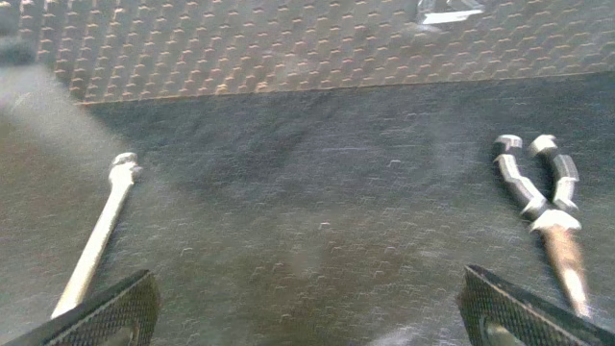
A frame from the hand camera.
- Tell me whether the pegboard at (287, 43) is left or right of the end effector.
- In this image, the pegboard at (287, 43) sits on the gripper's left.
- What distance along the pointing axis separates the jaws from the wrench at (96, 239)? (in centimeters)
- Depth-wise, along the approach, the wrench at (96, 239) lies in front of the fingers by 16.0cm.
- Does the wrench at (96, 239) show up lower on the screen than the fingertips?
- No.
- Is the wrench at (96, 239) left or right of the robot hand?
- With the gripper as reference, the wrench at (96, 239) sits to the left.
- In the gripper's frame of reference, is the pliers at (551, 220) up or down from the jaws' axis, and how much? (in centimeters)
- The up/down offset of the pliers at (551, 220) from the tool axis, in the gripper's frame, is 8.5cm down.
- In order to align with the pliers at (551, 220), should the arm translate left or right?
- For alignment with the pliers at (551, 220), the direction of travel is right.
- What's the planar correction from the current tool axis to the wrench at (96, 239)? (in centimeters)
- Aligning the claw with the wrench at (96, 239) in the tool frame takes 21.3cm left and 12.0cm down.
